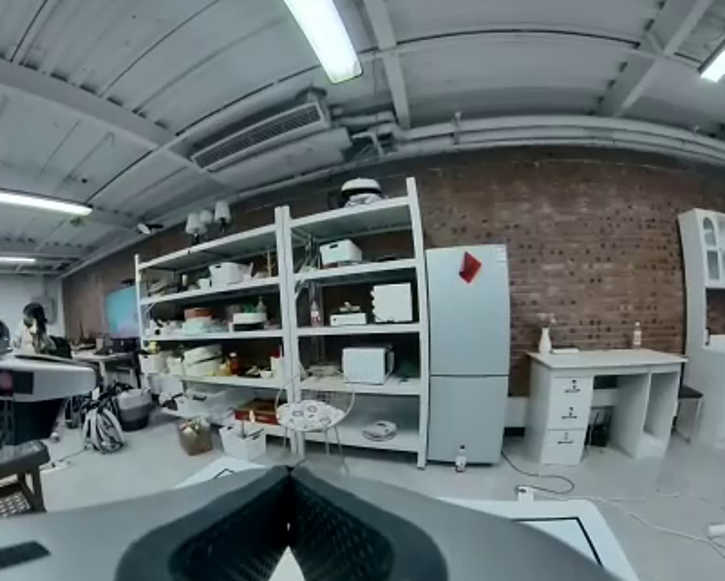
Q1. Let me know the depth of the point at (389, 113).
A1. 217.4 cm

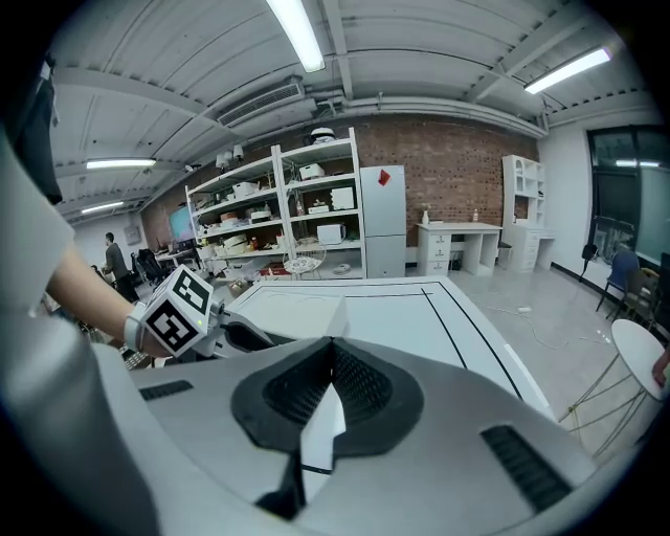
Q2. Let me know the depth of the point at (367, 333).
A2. 34.8 cm

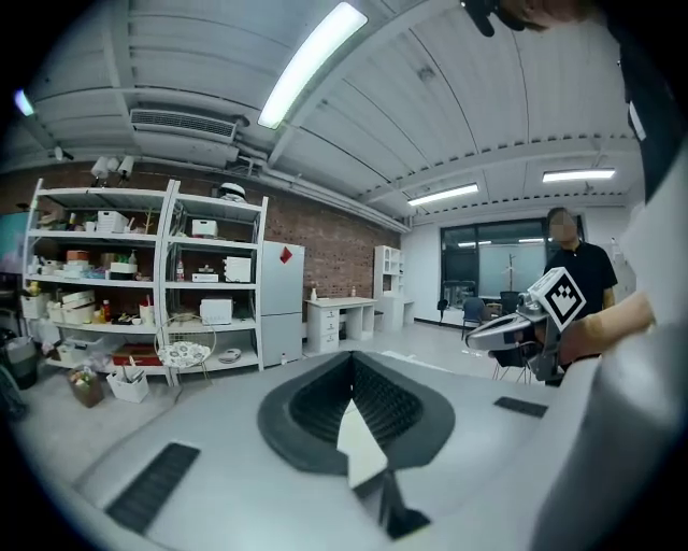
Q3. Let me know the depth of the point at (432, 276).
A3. 393.5 cm

